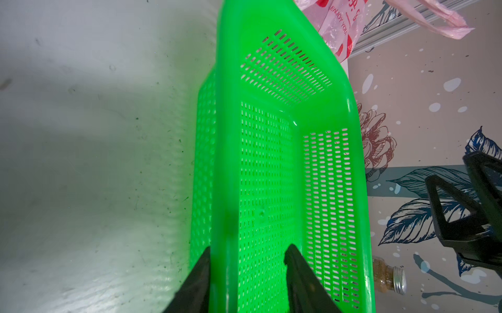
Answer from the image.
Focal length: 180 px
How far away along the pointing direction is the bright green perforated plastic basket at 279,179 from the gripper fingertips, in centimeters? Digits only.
16.7

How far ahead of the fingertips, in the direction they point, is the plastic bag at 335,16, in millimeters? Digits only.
242

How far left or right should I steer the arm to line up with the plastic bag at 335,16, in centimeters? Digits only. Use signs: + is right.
12.5

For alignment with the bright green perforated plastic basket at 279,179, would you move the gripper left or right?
right

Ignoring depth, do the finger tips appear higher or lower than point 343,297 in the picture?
higher

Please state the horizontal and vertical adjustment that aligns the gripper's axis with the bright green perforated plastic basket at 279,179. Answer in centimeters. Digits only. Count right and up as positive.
[4.9, -7.1]

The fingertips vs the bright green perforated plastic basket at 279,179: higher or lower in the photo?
lower

